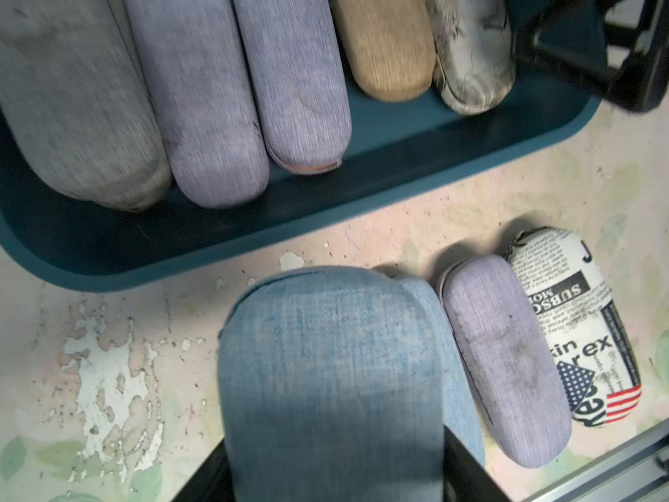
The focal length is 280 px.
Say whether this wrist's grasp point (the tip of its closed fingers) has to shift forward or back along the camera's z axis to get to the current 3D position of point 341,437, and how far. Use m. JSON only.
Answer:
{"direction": "back", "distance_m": 0.026}

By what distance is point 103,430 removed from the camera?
0.639 feet

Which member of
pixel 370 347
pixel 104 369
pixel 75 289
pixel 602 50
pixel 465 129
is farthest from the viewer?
pixel 465 129

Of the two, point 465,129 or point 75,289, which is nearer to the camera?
point 75,289

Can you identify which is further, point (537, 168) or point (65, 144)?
point (537, 168)

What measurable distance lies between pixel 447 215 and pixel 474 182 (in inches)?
1.45

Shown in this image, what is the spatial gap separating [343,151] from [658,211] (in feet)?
1.004

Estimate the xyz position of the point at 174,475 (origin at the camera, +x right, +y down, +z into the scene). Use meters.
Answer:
(-0.115, 0.152, 0.197)

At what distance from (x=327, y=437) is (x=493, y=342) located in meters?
0.177

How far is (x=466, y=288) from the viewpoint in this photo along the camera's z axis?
202 millimetres

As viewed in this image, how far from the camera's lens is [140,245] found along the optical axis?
0.196m

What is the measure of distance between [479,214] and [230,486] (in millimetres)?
239

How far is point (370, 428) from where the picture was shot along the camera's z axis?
67mm

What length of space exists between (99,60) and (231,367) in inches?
6.31

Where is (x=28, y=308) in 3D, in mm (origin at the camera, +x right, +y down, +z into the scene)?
(-211, 37, 196)

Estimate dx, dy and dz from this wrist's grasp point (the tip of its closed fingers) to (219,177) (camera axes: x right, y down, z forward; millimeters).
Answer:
(-74, -98, 87)

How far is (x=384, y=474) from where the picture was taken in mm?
68

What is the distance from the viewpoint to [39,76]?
0.136 m

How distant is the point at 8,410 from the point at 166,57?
242mm

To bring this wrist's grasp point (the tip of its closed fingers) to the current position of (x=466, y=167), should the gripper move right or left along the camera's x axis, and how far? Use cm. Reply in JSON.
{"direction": "right", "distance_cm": 7.2}

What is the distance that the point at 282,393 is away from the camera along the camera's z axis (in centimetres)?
6.7

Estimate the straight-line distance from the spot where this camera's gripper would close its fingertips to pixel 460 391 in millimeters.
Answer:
146

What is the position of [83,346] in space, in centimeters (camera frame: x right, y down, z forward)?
(-17.6, 6.3, 19.8)

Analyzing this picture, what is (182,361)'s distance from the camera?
0.667 feet

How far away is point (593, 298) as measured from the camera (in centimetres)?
20.1

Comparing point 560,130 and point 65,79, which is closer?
point 65,79

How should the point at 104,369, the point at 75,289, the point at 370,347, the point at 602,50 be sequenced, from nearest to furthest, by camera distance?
1. the point at 370,347
2. the point at 75,289
3. the point at 602,50
4. the point at 104,369
